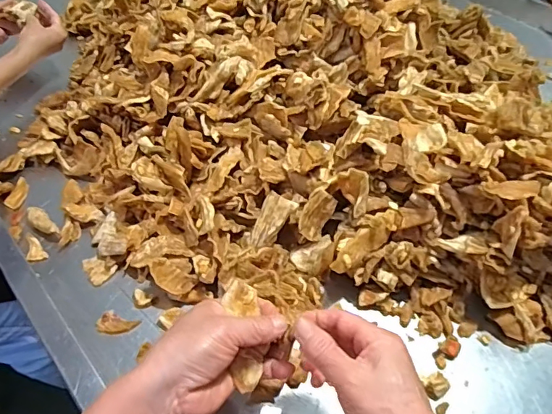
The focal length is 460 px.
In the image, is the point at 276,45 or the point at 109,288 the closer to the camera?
the point at 109,288

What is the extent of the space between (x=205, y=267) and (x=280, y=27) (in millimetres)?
348

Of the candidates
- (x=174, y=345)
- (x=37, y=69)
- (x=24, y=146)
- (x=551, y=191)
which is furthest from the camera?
(x=37, y=69)

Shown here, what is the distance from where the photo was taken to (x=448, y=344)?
0.521 metres

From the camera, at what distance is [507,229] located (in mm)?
490

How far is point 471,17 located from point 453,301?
44.5 cm

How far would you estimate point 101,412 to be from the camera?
12.39 inches

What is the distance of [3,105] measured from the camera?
0.667 meters

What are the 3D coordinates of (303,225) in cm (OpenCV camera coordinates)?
(2.7, 1.8, 51.8)

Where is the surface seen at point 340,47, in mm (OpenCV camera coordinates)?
(84, -222, 624)

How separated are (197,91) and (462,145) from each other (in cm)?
30.9

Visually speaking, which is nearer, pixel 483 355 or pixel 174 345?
pixel 174 345

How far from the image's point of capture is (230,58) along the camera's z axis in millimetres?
580

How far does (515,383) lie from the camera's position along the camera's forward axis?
0.518m

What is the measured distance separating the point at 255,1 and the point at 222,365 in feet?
1.674

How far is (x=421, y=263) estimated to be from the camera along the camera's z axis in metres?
0.522

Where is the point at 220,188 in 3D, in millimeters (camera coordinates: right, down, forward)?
(-68, -24, 535)

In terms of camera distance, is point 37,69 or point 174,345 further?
point 37,69

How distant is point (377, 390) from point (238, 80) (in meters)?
0.403

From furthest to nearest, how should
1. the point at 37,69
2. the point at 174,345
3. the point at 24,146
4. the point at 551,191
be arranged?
1. the point at 37,69
2. the point at 24,146
3. the point at 551,191
4. the point at 174,345

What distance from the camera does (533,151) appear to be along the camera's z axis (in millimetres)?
515

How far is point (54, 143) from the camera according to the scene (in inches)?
23.15

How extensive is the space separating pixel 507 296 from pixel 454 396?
4.73 inches
